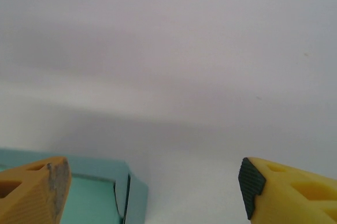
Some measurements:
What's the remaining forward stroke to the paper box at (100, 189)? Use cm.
11.3 centimetres
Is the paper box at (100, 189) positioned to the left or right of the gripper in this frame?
left
